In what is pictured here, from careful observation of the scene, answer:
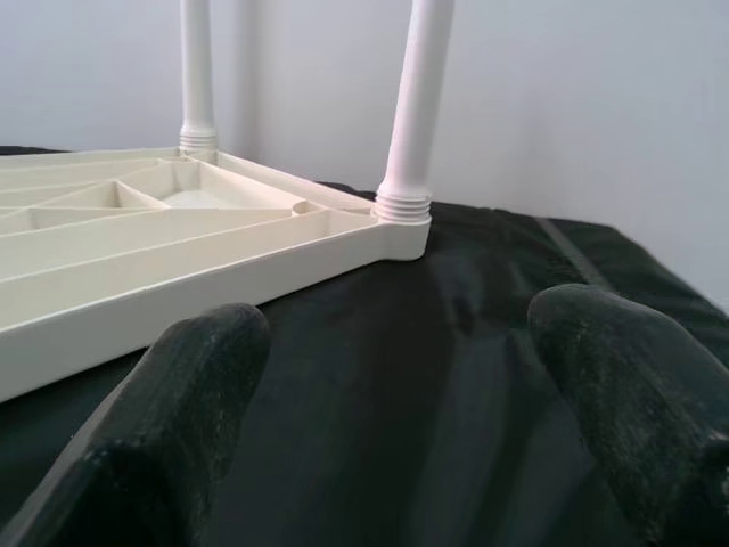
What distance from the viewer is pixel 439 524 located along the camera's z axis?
0.173m

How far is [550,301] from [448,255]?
34.9cm

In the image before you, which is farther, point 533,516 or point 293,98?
point 293,98

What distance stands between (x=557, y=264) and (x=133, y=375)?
1.413ft

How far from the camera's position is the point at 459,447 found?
21.2 cm

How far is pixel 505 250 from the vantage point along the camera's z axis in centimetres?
46.3

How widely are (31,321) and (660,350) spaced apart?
0.731 ft

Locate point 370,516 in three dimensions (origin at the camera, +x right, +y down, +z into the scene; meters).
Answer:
(0.002, 0.093, 0.173)

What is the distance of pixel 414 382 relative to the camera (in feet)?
0.826

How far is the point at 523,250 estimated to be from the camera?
0.468 meters

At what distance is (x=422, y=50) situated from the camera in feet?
1.077

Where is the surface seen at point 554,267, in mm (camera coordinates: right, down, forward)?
(176, -1, 431)

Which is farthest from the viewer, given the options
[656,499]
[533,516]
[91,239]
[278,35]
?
[278,35]

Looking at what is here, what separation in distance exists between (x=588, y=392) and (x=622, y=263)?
1.395ft

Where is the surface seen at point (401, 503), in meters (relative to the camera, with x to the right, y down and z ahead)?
(0.014, 0.092, 0.180)

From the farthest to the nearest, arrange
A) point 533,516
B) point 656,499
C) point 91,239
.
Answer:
point 91,239 > point 533,516 > point 656,499

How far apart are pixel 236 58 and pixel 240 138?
91 millimetres

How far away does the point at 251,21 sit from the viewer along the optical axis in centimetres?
53.2

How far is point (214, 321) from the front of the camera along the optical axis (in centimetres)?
8.1

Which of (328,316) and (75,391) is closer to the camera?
(75,391)

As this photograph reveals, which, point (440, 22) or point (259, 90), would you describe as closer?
point (440, 22)

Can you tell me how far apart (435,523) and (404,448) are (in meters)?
0.038

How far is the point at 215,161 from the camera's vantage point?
0.536 metres
